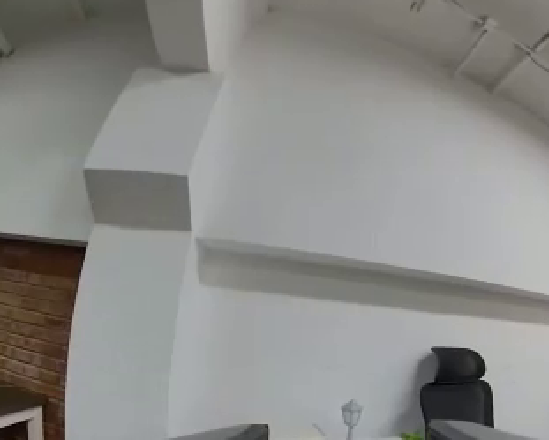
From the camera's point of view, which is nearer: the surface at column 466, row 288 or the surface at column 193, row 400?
the surface at column 193, row 400

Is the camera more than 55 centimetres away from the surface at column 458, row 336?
yes

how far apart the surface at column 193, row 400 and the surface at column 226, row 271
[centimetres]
55.0 centimetres

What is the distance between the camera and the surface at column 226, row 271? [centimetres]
115.6 centimetres

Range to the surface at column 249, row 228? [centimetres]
105.7 centimetres

